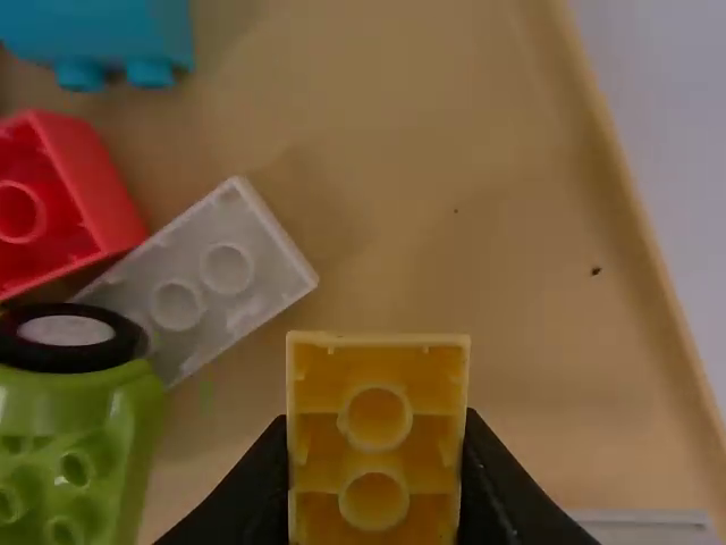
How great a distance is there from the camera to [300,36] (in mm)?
105

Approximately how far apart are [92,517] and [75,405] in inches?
0.99

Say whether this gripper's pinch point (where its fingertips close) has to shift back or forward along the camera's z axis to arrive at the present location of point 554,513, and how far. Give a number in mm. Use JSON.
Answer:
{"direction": "back", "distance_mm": 38}

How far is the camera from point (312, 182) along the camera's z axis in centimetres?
11.4

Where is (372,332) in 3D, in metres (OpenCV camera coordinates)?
(0.000, 0.015, 0.123)

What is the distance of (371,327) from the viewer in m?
0.12

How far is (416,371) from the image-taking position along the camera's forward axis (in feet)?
0.27

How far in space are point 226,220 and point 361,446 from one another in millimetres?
61

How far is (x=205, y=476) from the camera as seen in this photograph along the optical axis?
132 mm

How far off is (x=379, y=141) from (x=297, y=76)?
25 millimetres

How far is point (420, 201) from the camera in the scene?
0.376 ft

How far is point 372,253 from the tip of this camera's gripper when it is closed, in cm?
4.7

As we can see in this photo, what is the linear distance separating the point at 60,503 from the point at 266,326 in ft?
0.19

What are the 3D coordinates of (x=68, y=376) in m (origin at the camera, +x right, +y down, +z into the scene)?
(-0.060, 0.020, 0.086)

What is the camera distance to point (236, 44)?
0.347ft

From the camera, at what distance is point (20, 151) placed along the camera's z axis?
0.309 ft

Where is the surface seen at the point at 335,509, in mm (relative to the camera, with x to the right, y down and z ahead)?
(-7, 42, 80)

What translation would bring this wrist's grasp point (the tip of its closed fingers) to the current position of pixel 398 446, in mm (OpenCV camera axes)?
(4, -4, -14)

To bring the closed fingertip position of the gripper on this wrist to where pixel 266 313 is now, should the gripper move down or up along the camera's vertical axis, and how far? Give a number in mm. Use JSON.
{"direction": "up", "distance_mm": 25}

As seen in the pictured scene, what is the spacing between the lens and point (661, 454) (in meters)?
0.13

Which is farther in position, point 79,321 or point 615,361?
point 615,361

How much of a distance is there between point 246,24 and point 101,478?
105 mm
